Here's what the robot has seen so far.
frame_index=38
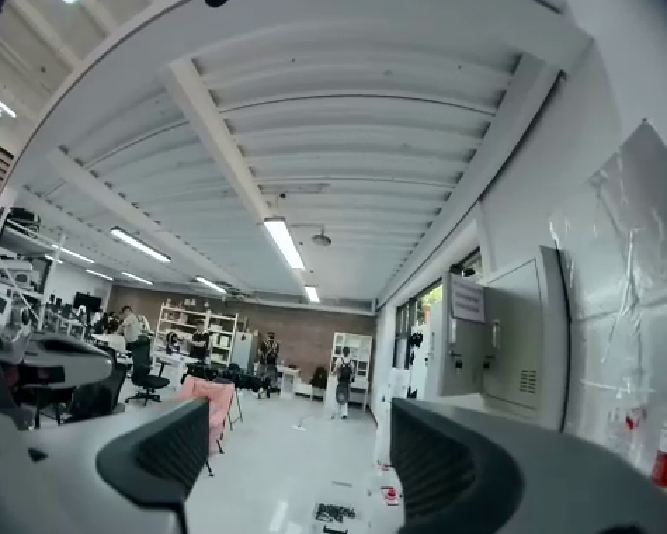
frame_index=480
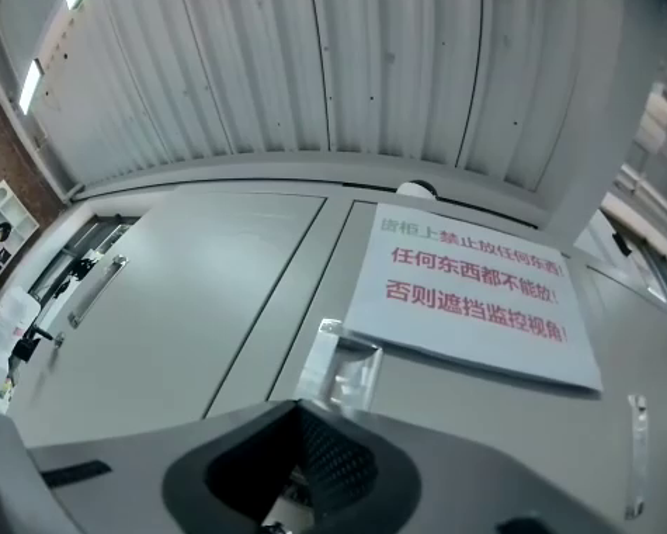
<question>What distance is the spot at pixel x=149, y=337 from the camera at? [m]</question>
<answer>0.12 m</answer>
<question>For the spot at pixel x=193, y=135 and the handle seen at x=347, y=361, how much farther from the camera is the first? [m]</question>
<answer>1.19 m</answer>
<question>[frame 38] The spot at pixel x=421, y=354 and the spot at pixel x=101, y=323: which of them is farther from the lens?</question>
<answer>The spot at pixel x=101, y=323</answer>
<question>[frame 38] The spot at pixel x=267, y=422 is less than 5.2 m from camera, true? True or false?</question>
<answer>True</answer>
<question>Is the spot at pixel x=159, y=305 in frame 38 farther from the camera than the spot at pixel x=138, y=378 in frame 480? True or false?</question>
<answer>True</answer>
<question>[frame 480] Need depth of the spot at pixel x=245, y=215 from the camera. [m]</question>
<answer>0.22 m</answer>
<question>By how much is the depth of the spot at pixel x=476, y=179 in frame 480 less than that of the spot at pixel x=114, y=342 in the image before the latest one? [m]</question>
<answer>1.80 m</answer>
